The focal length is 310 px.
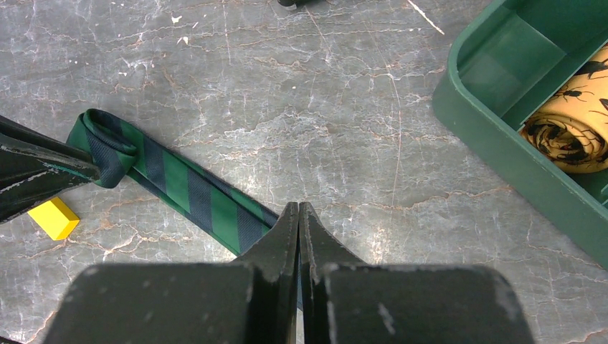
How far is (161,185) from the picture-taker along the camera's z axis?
28.4cm

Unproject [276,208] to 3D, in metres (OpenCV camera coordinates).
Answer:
(-0.023, 0.032, 0.278)

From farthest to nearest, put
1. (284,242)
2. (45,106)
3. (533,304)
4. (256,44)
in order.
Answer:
(45,106) → (256,44) → (533,304) → (284,242)

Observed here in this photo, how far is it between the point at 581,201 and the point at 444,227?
9.7 cm

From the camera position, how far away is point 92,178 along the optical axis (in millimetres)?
263

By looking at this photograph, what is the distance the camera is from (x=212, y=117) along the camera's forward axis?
0.294 metres

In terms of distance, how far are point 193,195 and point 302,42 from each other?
0.563 feet

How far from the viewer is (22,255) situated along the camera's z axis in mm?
315

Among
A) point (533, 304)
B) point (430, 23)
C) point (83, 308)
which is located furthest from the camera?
point (430, 23)

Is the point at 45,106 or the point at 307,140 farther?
the point at 45,106

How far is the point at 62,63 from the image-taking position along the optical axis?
1.068ft

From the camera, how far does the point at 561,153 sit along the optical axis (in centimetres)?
22.1

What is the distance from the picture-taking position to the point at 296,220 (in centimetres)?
11.6

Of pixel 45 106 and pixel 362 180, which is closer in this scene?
pixel 362 180

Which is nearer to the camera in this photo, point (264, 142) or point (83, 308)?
point (83, 308)

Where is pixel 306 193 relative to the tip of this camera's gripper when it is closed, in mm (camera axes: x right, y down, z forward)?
(5, 1, 126)

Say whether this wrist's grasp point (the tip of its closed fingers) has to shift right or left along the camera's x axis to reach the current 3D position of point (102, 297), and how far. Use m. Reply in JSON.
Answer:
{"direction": "left", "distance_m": 0.019}

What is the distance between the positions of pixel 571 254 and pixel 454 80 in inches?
7.00

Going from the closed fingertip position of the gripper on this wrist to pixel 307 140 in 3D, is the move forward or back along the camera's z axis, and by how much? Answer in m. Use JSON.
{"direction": "forward", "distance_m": 0.129}

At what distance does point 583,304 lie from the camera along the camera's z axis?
0.775 ft

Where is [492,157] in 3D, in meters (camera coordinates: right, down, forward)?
(0.141, -0.012, 0.228)

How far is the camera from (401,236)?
10.24 inches

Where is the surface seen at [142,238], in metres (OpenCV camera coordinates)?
(-0.154, 0.063, 0.296)

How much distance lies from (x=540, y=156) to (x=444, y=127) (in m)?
0.095

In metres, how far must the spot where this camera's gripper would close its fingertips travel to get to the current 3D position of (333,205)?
0.125

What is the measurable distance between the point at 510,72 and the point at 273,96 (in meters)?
0.202
